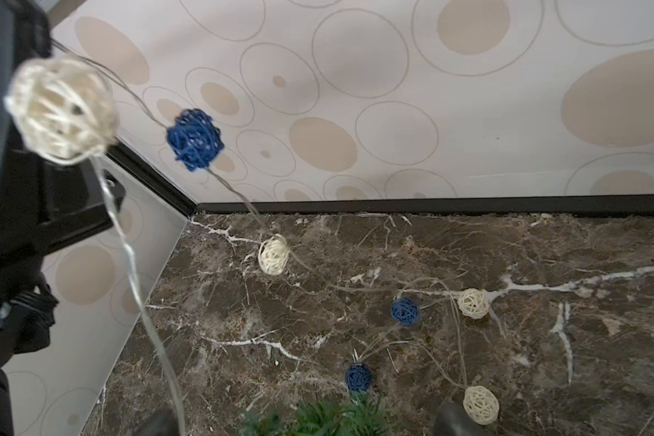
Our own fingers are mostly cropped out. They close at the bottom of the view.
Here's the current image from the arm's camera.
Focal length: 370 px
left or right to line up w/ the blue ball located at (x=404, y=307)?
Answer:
Right
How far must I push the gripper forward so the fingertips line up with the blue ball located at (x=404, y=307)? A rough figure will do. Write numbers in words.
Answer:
Twenty-eight centimetres
